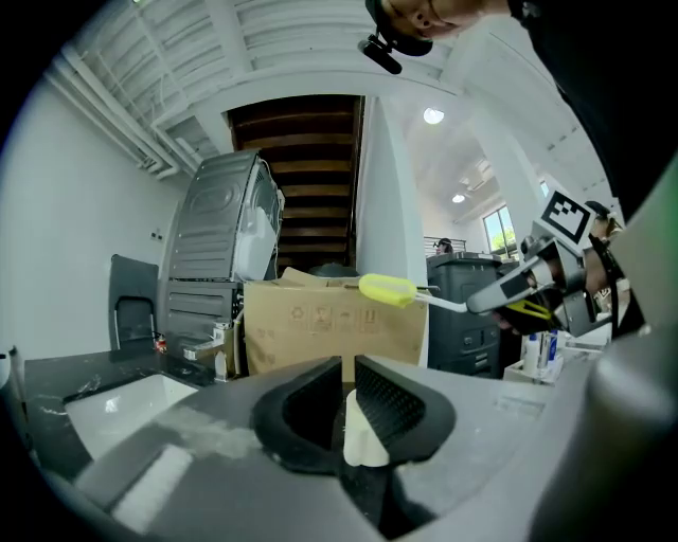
Query: quick q: the surface at [298, 140] under 50 cm from the cam?
Result: no
Query: What's the distance from my viewpoint to the surface at [232, 246]? Round it. Tell me briefly.
Result: About 69 cm.
Query: What's the depth to the surface at [291, 275]? Round it. Tell me briefly.
Result: Looks like 90 cm.
Query: Please determine how far apart the surface at [403, 285] and the surface at [369, 237] are. Round it. Tell me briefly.
Result: 128 cm or so.
Query: delta depth the surface at [369, 237] vs the surface at [403, 285]? Round it. Tell me briefly.
Result: Something like 122 cm.
Query: At what distance from the camera does the surface at [480, 322] appear? Round it. Answer in a sentence.
Result: The camera is 72 cm from the surface at [480, 322].
